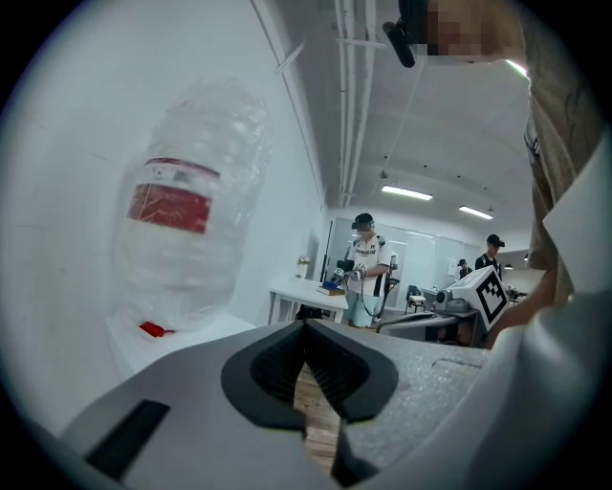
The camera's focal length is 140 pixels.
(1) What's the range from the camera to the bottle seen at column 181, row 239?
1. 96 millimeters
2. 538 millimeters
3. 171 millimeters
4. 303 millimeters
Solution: 3.
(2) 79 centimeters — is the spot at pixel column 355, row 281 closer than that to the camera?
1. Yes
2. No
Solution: 2.
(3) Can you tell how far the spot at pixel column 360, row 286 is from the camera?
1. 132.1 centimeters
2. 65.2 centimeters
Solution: 1.
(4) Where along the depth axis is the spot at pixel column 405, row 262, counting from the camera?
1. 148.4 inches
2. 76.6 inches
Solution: 1.
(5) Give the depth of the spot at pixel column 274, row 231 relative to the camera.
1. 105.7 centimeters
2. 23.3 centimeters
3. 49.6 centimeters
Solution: 1.
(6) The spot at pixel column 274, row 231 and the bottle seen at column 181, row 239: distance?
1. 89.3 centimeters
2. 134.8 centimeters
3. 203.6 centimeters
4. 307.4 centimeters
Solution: 1.
